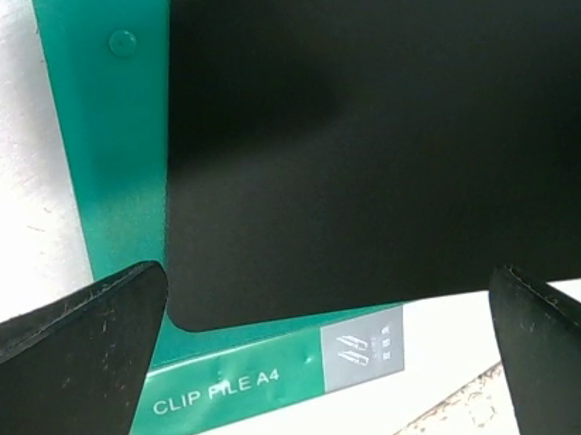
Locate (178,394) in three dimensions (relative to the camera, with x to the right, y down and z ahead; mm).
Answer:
(-45, 72, 232)

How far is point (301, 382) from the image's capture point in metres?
0.250

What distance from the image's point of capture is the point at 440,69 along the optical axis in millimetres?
209

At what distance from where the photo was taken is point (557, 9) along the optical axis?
216 millimetres

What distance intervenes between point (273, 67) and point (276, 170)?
0.038m

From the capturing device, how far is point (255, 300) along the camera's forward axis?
0.744 feet

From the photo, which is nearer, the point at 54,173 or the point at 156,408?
the point at 54,173

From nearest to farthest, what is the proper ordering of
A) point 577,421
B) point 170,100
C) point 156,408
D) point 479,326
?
point 577,421, point 170,100, point 156,408, point 479,326

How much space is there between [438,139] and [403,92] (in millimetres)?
28

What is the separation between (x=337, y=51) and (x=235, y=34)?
36 millimetres

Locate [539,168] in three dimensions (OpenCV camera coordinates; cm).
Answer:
(11.7, -2.3, 24.9)

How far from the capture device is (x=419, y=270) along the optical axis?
0.821 feet

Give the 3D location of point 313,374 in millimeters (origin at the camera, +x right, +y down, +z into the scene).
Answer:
(11, 71, 251)

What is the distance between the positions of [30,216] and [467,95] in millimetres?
167

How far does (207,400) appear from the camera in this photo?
23.7cm

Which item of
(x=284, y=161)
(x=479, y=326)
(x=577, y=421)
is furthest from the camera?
(x=479, y=326)

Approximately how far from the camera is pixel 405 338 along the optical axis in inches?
10.39

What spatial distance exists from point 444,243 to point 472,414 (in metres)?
0.147

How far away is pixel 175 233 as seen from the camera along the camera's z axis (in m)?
0.204

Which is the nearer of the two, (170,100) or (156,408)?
(170,100)

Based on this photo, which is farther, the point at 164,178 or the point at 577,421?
the point at 164,178

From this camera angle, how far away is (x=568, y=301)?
0.347 feet

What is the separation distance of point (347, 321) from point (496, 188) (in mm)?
91
